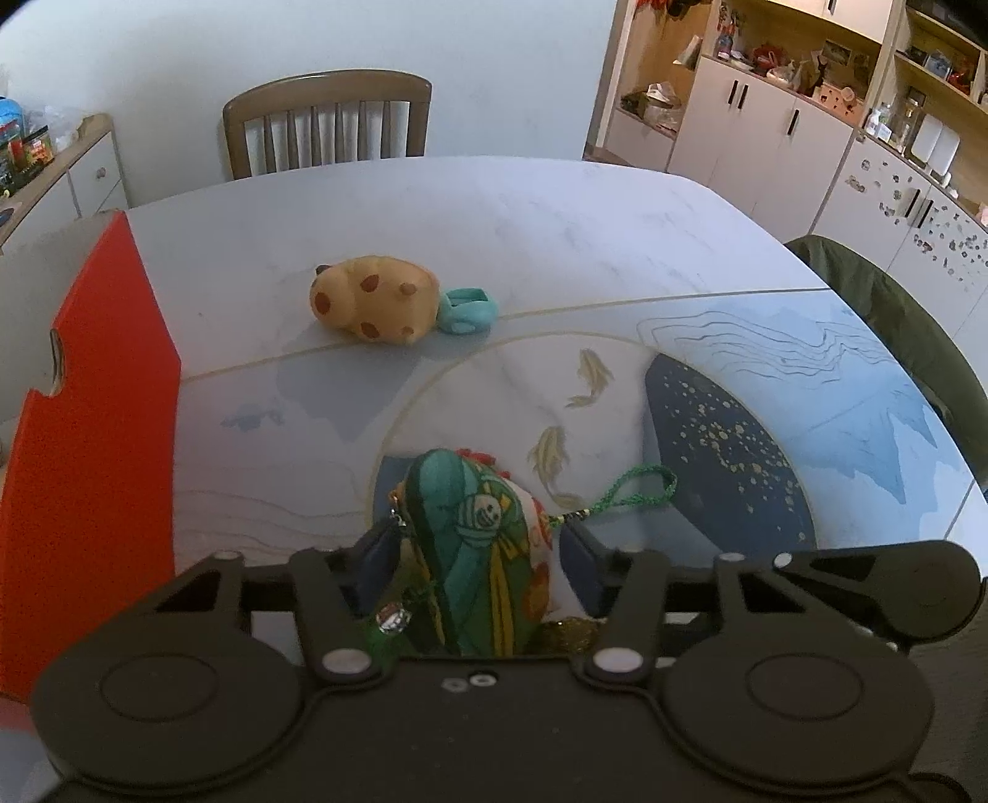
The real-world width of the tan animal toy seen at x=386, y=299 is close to 47 mm.
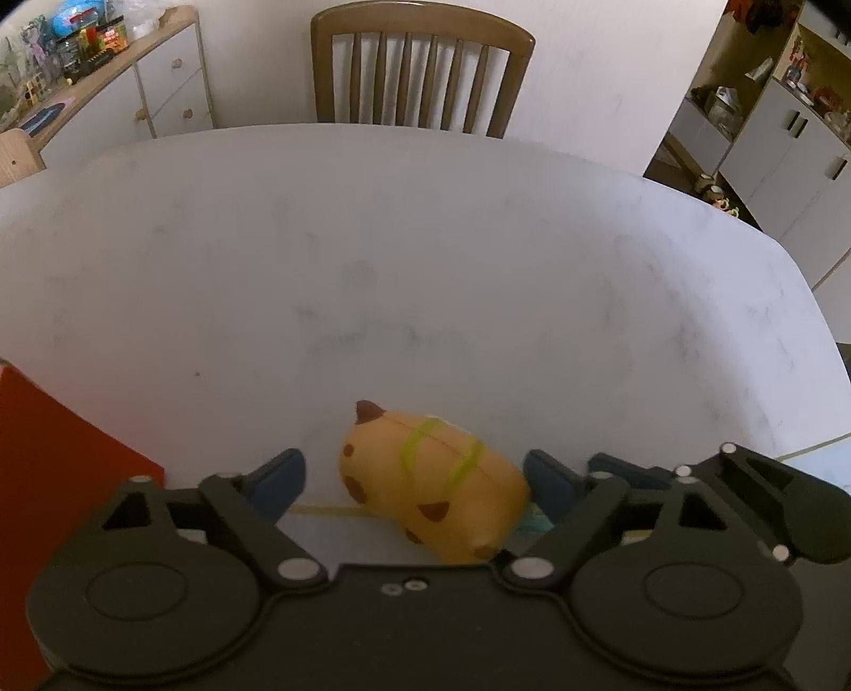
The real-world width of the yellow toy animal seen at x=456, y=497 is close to 40 mm.
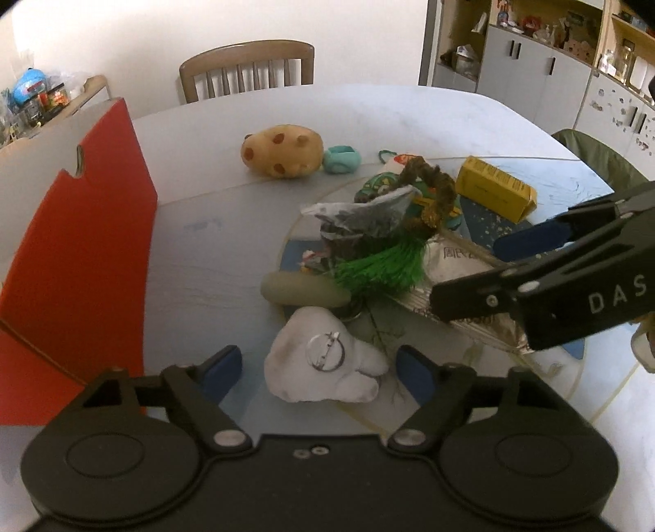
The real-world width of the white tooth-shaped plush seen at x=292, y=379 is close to 54 mm.
